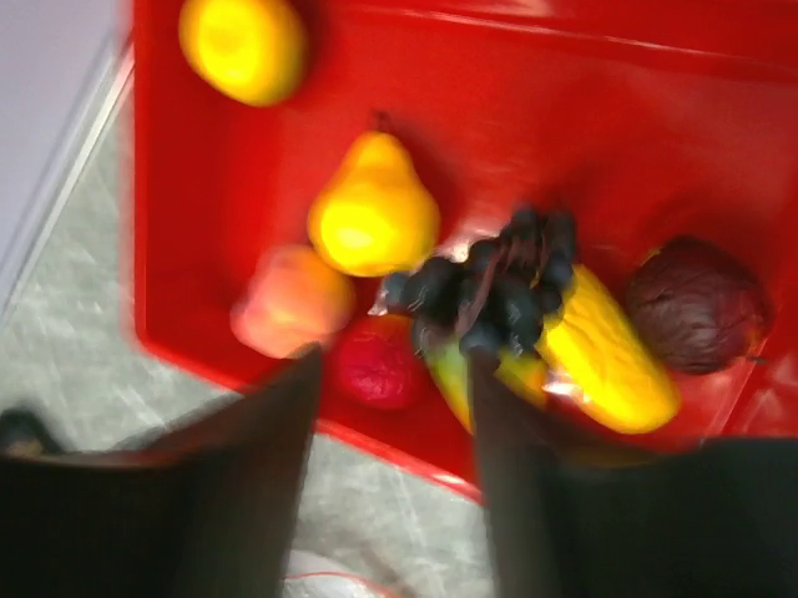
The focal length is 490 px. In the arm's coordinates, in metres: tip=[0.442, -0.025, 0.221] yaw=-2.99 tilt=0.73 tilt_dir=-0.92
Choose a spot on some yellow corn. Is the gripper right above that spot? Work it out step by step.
Yellow corn: at (609, 349)
Where the gripper would land: (525, 255)
Gap right in the image ≈ 0.058 m
Gap up in the image ≈ -0.042 m
Image right, in the arm's axes = (cos(yaw), sin(yaw)) = (cos(-2.99), sin(-2.99)) = (-0.989, -0.151)
Image up, in the arm's axes = (-sin(yaw), cos(yaw)) = (0.151, -0.989)
Move = gap right × image right + gap up × image up = 0.058 × (-0.989, -0.151) + (-0.042) × (0.151, -0.989) = (-0.064, 0.033) m
Goal = tip + move = (0.442, -0.025) + (-0.064, 0.033) = (0.378, 0.008) m
Distance to move = √((-0.064)² + 0.033²) = 0.072 m
Lined up (within 0.02 m)? 0.072 ≥ 0.02, so no
